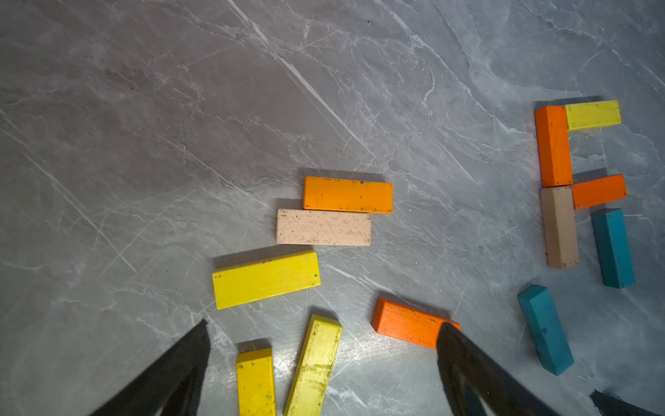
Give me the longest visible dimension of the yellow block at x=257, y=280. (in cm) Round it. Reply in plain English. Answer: In real life, the yellow block at x=257, y=280 is about 9 cm long.
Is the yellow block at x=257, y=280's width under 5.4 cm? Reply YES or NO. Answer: YES
